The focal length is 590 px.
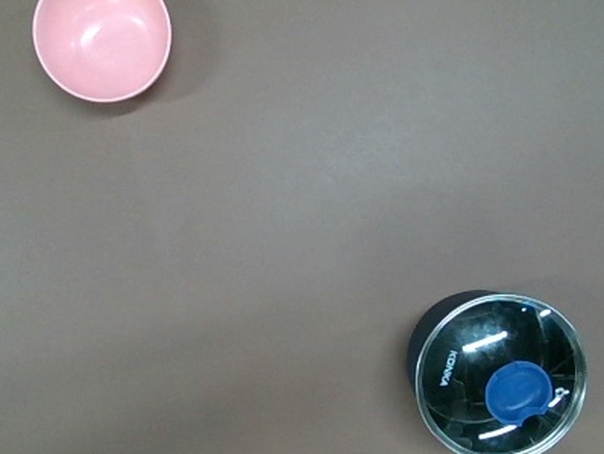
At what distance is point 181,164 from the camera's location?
25.64 inches

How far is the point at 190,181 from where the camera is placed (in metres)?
0.651

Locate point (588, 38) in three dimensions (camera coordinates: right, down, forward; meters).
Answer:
(0.312, -0.205, 0.650)

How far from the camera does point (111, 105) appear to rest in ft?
2.137

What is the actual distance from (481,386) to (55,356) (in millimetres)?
465

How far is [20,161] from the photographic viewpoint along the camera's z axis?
652 millimetres

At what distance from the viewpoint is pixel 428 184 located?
2.134 feet

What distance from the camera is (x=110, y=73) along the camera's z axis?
0.641 meters

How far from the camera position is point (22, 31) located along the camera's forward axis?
65.2 cm

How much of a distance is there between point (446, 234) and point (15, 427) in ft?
1.745

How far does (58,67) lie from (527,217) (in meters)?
0.526

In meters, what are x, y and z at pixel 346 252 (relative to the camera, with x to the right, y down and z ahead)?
(0.050, 0.029, 0.651)

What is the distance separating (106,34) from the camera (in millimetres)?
641

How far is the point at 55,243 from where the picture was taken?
0.651 m

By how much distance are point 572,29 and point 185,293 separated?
1.684 ft

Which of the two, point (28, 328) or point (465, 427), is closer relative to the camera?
point (465, 427)

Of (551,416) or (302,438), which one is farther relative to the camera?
(302,438)

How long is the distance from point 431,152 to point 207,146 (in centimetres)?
24.6

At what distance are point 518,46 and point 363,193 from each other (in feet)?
0.761

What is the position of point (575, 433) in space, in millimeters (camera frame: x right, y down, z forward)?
(314, 236, 650)

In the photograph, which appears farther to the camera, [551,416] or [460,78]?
[460,78]
